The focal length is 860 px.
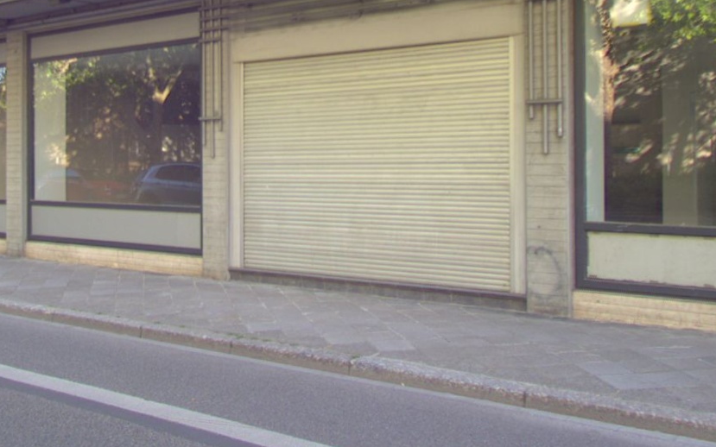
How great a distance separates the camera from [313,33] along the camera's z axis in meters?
9.67

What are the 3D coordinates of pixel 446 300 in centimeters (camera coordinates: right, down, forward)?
(85, 74, 901)

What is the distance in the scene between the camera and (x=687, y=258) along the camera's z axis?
7982mm

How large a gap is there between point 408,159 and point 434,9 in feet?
4.95

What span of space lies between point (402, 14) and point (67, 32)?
5.33m

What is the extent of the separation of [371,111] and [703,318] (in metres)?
3.57

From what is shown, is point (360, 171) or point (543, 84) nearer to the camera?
point (543, 84)

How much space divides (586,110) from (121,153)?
43.9 ft

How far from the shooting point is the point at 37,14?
38.4ft

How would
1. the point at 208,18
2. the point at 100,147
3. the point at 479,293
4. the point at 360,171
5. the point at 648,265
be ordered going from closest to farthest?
the point at 648,265 < the point at 479,293 < the point at 360,171 < the point at 208,18 < the point at 100,147

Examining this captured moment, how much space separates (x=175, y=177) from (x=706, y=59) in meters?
12.3

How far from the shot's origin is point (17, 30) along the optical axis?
1220 cm

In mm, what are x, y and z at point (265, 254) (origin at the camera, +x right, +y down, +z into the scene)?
(-1091, 359, 10199)

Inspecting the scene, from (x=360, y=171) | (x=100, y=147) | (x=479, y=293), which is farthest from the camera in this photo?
(x=100, y=147)

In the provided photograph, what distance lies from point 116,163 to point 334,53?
36.2 ft

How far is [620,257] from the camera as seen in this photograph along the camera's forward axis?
325 inches

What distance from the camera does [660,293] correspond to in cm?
813

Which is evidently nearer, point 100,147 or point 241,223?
point 241,223

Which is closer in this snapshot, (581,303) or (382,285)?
(581,303)

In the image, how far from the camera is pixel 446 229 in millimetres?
9058

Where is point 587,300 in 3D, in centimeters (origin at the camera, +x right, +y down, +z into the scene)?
(200, 65, 837)

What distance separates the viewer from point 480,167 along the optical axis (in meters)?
8.83

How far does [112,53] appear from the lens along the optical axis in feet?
37.3
